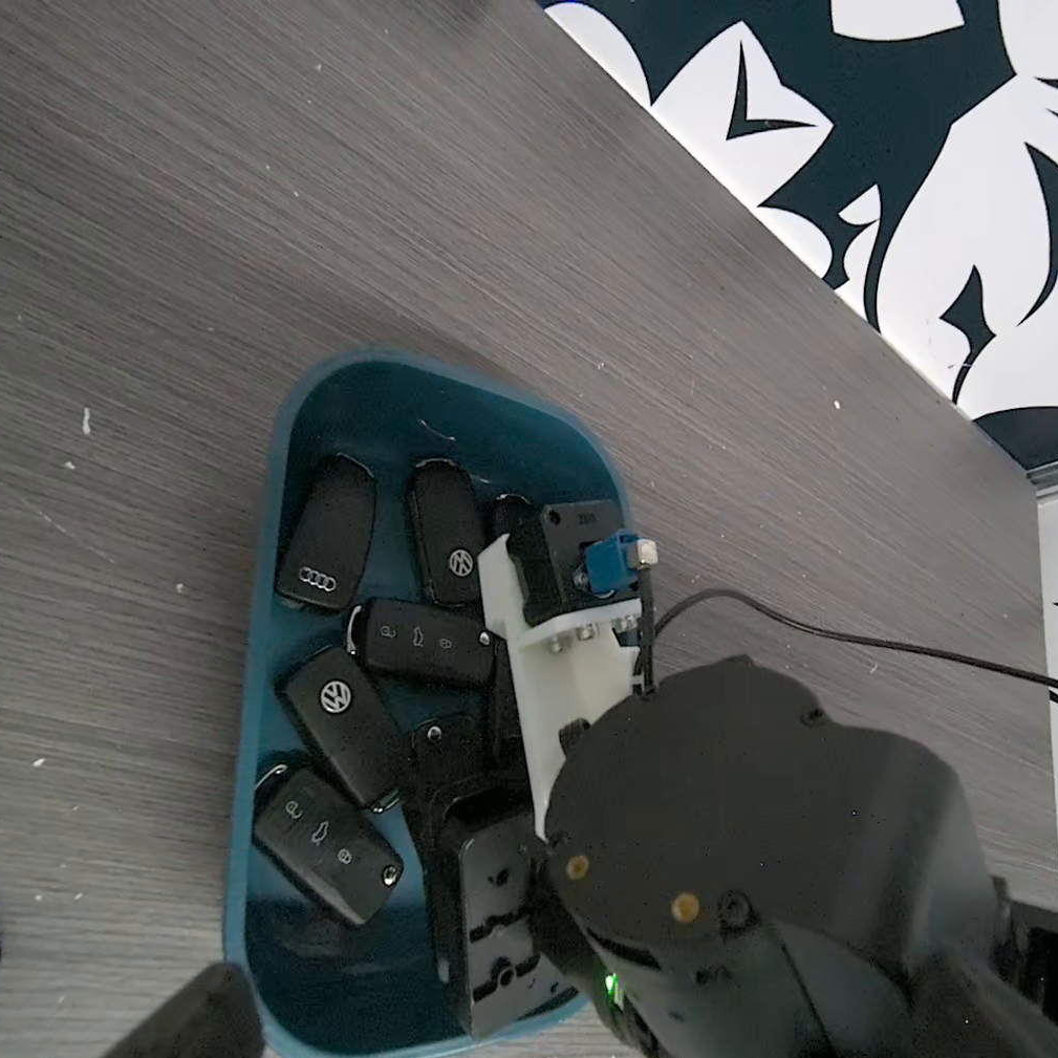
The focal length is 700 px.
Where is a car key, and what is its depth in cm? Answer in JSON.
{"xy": [318, 574], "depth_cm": 29.0}
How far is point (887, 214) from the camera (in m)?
0.60
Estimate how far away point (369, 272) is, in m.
0.36
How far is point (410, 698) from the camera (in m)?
0.32
